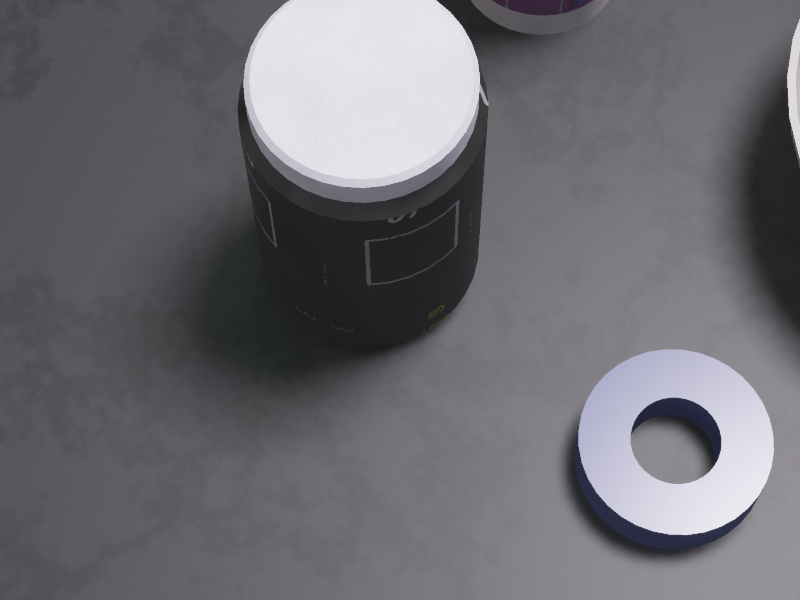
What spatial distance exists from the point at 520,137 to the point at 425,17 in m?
0.14

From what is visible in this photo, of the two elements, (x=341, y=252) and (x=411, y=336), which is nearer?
(x=341, y=252)

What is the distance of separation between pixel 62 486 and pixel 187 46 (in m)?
0.18

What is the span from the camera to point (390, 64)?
66.6 cm

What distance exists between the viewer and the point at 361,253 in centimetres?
69.1

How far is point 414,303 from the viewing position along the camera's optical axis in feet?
2.43

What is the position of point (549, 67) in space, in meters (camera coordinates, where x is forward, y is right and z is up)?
(0.820, 0.058, 0.090)

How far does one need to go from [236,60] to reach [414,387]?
0.15 m

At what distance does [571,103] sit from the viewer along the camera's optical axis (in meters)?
0.81

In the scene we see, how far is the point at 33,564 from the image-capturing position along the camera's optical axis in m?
0.75

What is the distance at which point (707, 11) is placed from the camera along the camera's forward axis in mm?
829

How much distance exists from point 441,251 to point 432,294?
3.4cm

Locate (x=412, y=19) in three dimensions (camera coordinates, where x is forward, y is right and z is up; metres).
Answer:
(0.672, 0.004, 0.089)

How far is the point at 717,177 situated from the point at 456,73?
0.17 metres

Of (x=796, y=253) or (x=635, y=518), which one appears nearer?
(x=635, y=518)

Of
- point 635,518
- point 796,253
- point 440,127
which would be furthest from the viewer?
point 796,253

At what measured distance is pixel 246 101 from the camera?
663 mm

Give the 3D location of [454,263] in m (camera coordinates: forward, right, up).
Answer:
(0.734, 0.019, 0.013)

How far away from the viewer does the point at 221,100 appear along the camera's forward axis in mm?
816

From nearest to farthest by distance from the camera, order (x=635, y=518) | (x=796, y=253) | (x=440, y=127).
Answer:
1. (x=440, y=127)
2. (x=635, y=518)
3. (x=796, y=253)

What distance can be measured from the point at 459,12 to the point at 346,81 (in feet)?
0.58

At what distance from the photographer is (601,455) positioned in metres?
0.74
